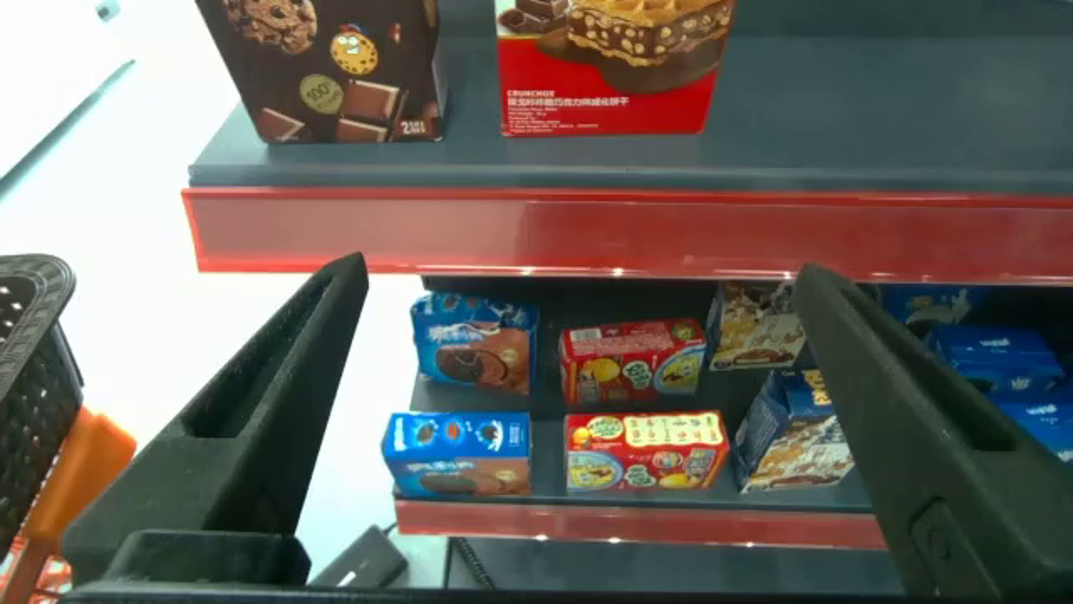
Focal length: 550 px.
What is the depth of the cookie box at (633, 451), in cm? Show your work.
True size ≈ 14.4 cm
Opposite edges: (567, 453), (727, 449)
Size in pixels = √((727 − 567)² + (453 − 449)²) = 160 px
Distance = focal length × true size ÷ size in pixels = 550 × 14.4 ÷ 160 = 49.5 cm
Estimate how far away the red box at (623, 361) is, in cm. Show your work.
True size ≈ 14.4 cm
Opposite edges: (560, 366), (704, 356)
Size in pixels = √((704 − 560)² + (366 − 356)²) = 144 px
Distance = focal length × true size ÷ size in pixels = 550 × 14.4 ÷ 144 = 55.0 cm
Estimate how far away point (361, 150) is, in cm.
26.3
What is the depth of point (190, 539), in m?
0.06
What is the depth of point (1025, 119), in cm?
27.4
